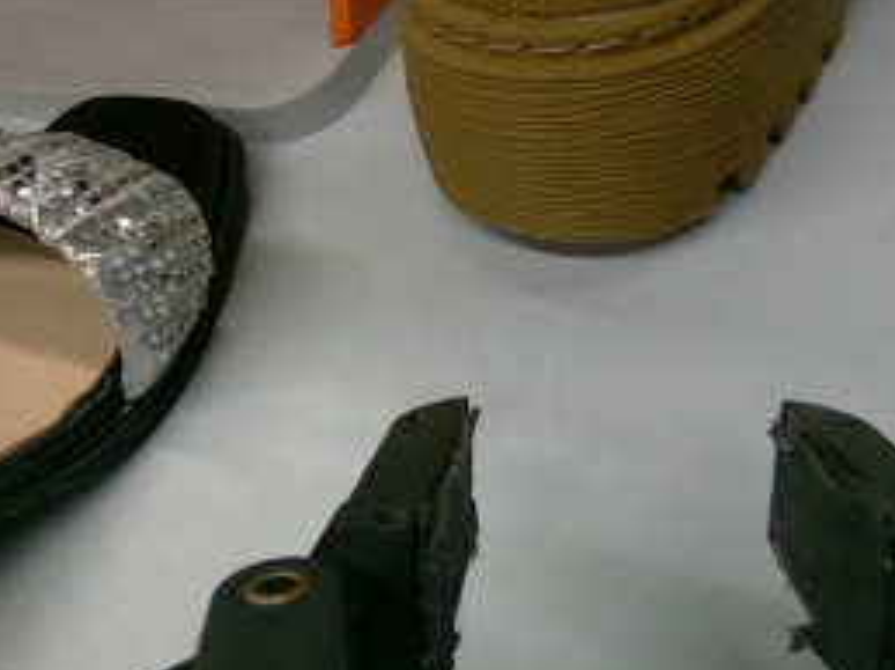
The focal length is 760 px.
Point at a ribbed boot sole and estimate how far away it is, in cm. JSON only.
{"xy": [587, 140], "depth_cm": 14.7}
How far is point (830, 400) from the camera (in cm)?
14.2
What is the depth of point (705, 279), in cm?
16.4
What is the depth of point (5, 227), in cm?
19.9
